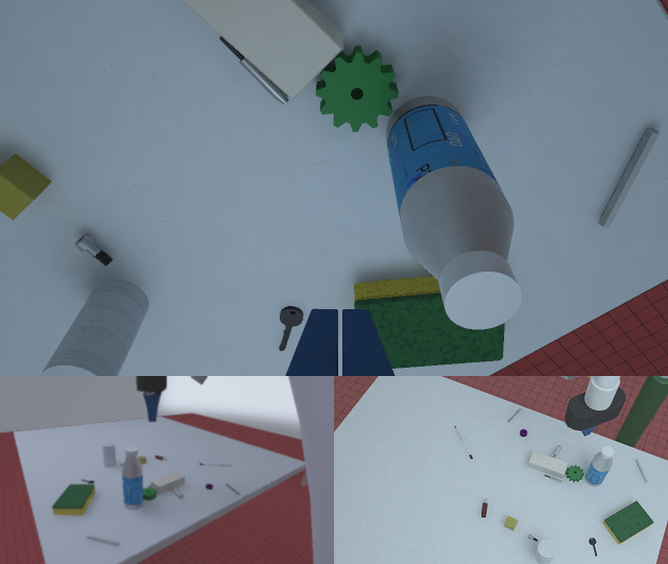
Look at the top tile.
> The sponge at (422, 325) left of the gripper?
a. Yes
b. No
b.
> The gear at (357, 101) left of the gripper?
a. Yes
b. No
b.
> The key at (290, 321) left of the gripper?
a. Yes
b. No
a.
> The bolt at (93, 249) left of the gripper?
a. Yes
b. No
a.
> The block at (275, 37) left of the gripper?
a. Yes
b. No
a.
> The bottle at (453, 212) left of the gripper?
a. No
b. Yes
a.
